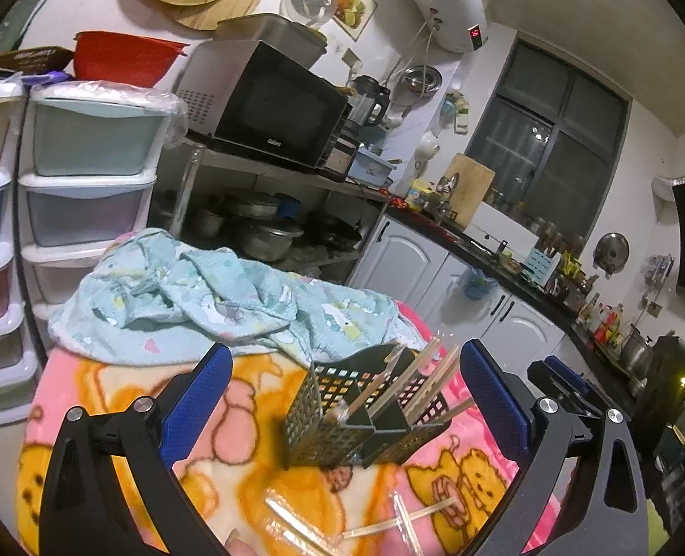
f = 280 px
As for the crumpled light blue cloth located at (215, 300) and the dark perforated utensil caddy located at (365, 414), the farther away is the crumpled light blue cloth.
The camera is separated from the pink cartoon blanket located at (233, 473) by 23.1cm.
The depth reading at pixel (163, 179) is 78.2cm.
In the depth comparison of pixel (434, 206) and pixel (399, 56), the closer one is pixel (399, 56).
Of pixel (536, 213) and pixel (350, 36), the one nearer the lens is pixel (350, 36).
